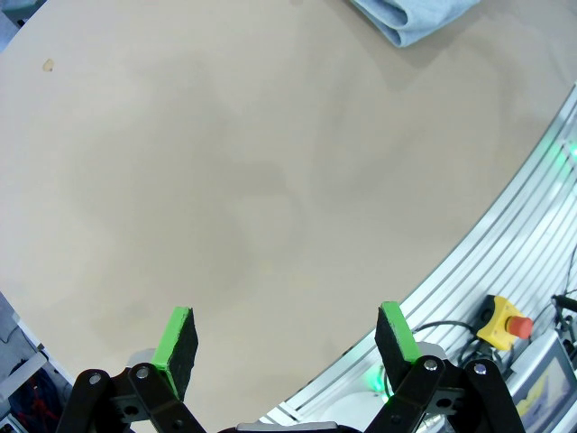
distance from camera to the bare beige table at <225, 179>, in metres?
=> 0.322 m
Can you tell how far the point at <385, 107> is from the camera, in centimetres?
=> 33.0 cm
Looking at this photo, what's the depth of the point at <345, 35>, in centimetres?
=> 31.9 cm
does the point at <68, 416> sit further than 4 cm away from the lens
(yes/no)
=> yes
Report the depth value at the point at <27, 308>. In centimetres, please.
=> 31.1 cm
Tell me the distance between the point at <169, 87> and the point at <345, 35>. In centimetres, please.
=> 19.8 cm
